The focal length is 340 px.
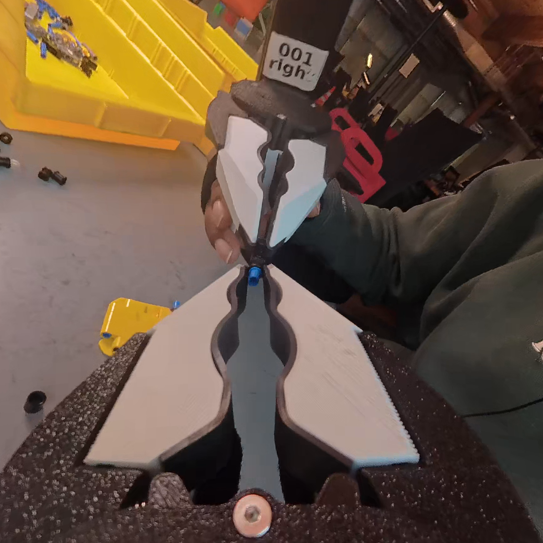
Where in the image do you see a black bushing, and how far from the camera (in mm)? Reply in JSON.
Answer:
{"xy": [35, 401], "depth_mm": 144}

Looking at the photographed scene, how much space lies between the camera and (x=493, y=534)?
51 mm

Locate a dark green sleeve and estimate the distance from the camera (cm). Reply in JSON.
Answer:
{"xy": [424, 232], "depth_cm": 40.1}

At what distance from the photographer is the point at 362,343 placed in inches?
3.61

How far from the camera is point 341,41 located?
207.29 inches

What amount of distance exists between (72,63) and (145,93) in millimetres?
79

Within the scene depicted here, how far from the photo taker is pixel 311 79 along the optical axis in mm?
251

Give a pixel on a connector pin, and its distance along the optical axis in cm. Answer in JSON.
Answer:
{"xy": [254, 274], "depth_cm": 14.2}

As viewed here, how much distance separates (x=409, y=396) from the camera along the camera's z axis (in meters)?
0.076

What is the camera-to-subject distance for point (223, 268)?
324 millimetres

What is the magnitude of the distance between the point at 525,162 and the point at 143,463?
0.434 meters

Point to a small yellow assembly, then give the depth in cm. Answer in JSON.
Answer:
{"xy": [127, 321], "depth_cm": 20.4}

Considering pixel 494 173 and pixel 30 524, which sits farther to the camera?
pixel 494 173

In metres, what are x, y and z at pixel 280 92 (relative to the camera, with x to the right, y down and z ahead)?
(0.006, -0.125, 0.255)

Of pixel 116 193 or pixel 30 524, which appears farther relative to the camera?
pixel 116 193

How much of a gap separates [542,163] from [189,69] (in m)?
0.382

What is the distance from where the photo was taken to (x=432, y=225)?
1.296ft

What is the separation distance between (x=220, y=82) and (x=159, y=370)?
392 mm

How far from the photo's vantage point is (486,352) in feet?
0.825

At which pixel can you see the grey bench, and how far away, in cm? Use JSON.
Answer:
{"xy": [4, 292], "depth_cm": 17.6}

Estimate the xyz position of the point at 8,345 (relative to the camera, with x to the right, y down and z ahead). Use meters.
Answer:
(-0.130, 0.038, 0.159)

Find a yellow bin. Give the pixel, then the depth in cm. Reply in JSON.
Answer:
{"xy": [103, 93], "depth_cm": 28.4}
